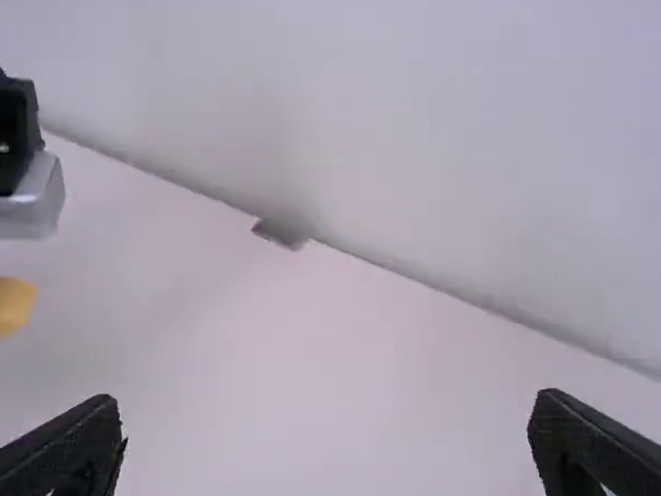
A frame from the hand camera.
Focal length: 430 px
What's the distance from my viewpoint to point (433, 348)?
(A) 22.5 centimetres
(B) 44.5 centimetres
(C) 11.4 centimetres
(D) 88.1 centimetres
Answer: (B)
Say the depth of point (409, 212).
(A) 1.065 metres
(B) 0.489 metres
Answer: (B)
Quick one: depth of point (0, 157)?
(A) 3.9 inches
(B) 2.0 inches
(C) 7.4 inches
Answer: (C)
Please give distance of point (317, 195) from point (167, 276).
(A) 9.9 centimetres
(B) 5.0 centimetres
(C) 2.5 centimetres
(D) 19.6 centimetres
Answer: (D)
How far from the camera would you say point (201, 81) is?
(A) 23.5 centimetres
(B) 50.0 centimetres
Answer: (B)
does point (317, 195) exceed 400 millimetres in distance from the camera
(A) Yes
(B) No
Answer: (A)
